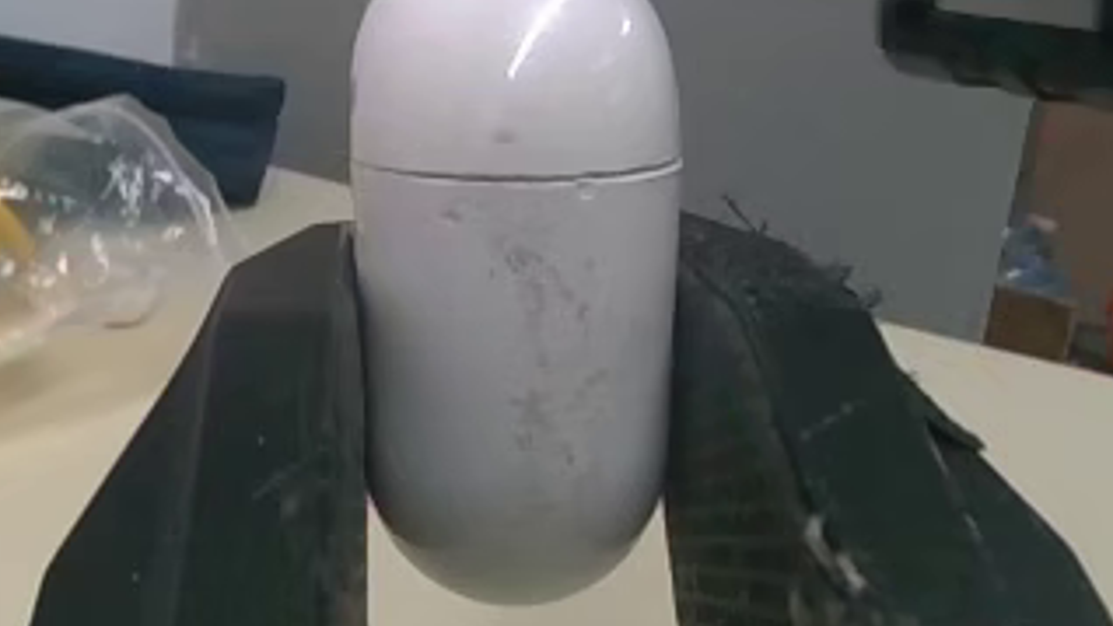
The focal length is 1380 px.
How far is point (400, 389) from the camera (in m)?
0.085
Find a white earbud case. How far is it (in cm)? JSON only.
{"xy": [512, 222], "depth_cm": 7.8}
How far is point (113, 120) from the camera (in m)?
0.480
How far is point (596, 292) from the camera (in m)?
0.079
